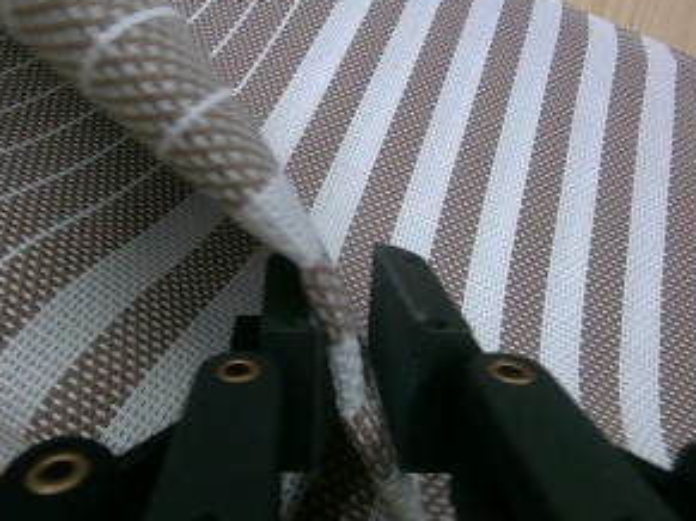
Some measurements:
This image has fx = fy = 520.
* **farther object (the striped cloth located at (529, 146) | pixel (391, 388)):** the striped cloth located at (529, 146)
* **pixel (376, 137) range from camera:** 16.3 cm
* **est. distance the striped cloth located at (529, 146) to pixel (367, 156):** 5.7 cm
* **spatial distance pixel (376, 137) to pixel (292, 48):** 4.3 cm
* **pixel (367, 156) z distance from camera:** 15.8 cm
